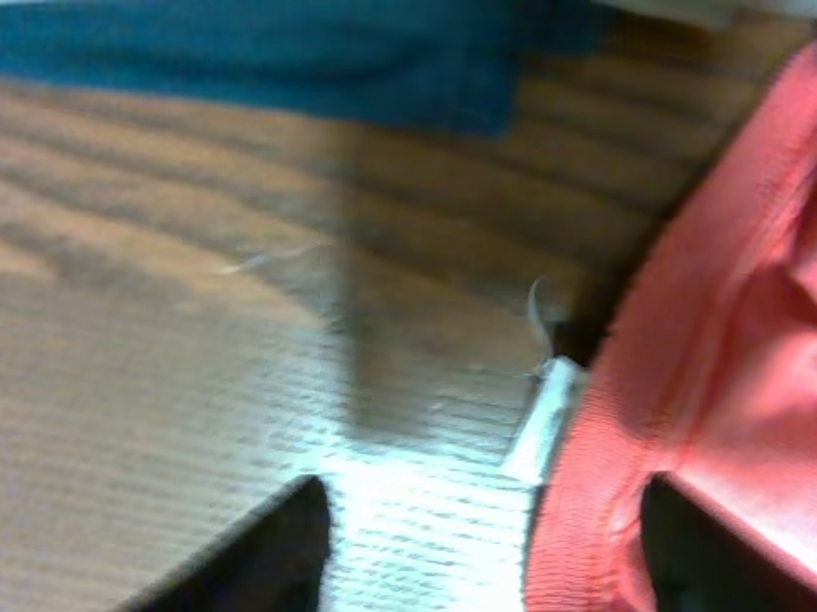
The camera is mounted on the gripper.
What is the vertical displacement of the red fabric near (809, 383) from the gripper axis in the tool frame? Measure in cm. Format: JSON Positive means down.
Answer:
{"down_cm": -0.3}
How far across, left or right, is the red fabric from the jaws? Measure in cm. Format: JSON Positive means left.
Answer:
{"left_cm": -7.3}
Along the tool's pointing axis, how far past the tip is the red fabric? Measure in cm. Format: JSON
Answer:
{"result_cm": 3.2}
